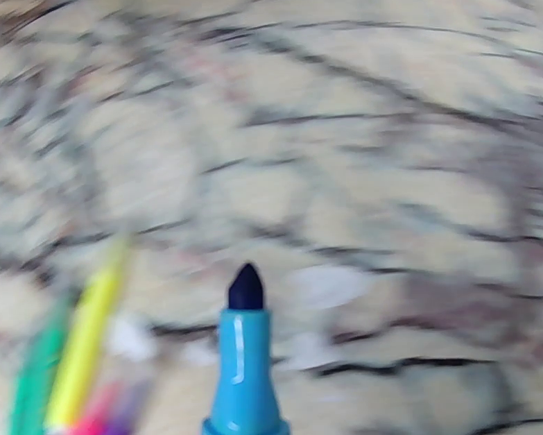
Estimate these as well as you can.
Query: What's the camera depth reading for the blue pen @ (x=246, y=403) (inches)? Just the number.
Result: 2.4
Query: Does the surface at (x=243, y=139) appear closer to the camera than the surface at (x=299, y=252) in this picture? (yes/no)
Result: No
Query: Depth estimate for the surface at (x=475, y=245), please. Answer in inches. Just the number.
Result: 9.2
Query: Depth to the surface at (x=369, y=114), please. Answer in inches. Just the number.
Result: 11.2
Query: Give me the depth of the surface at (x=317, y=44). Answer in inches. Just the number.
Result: 12.7
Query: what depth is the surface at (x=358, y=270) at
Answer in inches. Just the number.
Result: 9.4
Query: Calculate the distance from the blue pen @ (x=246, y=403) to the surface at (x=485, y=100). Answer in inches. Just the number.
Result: 11.0
